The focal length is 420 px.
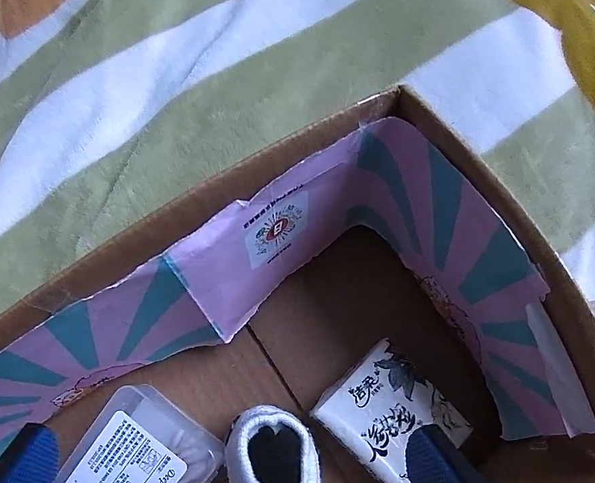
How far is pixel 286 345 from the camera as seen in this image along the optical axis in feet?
0.648

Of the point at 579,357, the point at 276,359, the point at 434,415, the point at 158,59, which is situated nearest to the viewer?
the point at 579,357

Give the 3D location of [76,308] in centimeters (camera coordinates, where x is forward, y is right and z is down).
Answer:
(11.7, -7.0, 2.0)

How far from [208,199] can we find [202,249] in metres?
0.017

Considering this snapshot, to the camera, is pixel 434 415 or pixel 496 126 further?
pixel 496 126

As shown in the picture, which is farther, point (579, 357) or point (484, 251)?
point (484, 251)

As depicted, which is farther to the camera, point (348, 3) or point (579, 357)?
point (348, 3)

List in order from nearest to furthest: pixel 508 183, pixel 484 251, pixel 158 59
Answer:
pixel 484 251, pixel 508 183, pixel 158 59

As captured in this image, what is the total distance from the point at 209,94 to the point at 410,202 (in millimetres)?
145

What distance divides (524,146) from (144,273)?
22.1cm

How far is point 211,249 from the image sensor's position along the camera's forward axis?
131 mm

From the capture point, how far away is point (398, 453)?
0.159 m

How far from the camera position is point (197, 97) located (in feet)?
0.799

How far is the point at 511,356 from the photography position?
15.1 centimetres

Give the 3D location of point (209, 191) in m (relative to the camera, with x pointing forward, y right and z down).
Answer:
(0.121, -0.026, -0.015)

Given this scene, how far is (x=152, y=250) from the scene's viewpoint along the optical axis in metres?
0.119

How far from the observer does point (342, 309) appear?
7.96 inches

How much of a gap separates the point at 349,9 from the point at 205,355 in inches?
9.73

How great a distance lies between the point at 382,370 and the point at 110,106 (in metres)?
0.230

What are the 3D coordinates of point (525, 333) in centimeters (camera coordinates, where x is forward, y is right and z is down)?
(13.7, 8.8, 3.0)

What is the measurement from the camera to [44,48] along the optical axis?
260mm

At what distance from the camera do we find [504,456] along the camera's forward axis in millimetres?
158

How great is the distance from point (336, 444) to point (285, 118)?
0.588 ft
